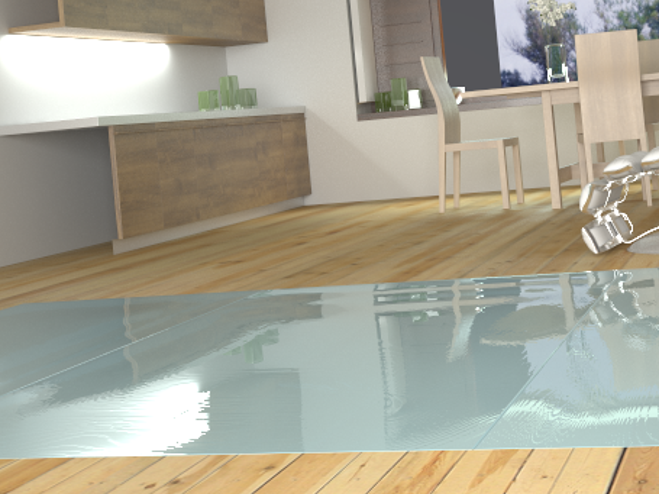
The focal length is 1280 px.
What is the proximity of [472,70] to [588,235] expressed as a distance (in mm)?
5299

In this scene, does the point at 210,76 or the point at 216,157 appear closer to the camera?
the point at 216,157

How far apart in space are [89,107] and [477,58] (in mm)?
3343

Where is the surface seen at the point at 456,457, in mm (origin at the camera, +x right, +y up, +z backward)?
(239, -387, -2438)

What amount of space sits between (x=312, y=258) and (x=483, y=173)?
3.94 meters

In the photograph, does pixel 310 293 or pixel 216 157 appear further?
pixel 216 157

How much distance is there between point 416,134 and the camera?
1007cm

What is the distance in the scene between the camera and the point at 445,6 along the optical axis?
10.3 m

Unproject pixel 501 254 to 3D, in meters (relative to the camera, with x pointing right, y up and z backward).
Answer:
(0.76, -0.03, -5.63)

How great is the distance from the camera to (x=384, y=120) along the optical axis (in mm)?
10153

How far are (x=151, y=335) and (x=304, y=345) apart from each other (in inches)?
28.5

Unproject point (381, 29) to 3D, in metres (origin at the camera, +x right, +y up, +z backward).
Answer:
(0.43, 1.78, -10.44)

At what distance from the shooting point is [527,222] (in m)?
7.02

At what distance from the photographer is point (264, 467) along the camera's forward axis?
8.28ft

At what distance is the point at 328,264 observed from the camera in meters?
5.93

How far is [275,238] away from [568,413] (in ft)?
16.5

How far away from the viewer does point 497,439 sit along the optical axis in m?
2.53

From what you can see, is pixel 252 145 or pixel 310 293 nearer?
pixel 310 293

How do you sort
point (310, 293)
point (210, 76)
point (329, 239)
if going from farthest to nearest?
1. point (210, 76)
2. point (329, 239)
3. point (310, 293)

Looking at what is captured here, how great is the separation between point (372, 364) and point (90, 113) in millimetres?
5475

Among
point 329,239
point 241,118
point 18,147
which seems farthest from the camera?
point 241,118

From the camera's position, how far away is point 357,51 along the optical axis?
1018 centimetres

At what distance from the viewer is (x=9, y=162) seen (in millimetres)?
7627
